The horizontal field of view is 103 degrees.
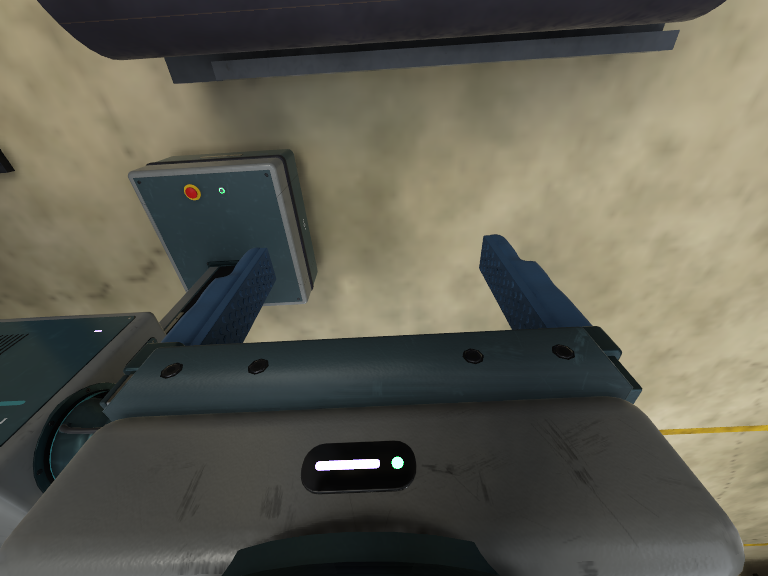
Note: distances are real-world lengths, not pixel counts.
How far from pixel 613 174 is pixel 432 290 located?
0.832m

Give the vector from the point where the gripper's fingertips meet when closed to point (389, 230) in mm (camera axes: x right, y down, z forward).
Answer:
(27, -224, 1114)

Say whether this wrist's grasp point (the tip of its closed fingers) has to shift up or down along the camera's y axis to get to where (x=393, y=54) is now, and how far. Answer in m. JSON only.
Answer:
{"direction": "up", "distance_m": 0.589}

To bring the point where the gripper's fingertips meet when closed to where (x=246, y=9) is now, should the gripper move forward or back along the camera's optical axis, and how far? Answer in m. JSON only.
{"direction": "forward", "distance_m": 0.411}

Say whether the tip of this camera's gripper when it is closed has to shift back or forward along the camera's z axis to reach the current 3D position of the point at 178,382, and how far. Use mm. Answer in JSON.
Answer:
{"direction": "back", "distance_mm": 94}

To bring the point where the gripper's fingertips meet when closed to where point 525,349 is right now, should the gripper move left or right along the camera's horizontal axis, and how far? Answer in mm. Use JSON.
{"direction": "right", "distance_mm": 38}

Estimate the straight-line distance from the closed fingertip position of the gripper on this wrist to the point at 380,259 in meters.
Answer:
1.195

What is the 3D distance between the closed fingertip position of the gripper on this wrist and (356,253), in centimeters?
118.5

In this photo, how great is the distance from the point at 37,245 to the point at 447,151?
5.694ft

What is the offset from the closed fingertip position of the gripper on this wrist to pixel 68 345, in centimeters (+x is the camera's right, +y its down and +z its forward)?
(-44.8, 9.8, 27.5)

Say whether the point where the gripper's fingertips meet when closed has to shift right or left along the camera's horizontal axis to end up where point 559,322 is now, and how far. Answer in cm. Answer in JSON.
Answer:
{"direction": "right", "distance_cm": 6.0}

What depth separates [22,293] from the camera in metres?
1.428

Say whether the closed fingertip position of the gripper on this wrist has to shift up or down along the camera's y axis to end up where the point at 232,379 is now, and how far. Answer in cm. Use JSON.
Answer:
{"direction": "down", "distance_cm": 3.7}

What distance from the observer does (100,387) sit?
0.404m

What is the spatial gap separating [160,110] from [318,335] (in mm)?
1099

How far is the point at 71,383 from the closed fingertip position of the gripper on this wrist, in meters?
0.461

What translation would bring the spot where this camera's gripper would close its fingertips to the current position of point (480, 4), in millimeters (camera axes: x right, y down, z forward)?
(189, -528, 423)

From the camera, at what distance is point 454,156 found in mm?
1119

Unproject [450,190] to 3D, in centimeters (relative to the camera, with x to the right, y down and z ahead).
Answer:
(25.8, -37.9, 118.8)

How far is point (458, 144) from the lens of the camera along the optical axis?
3.599 feet
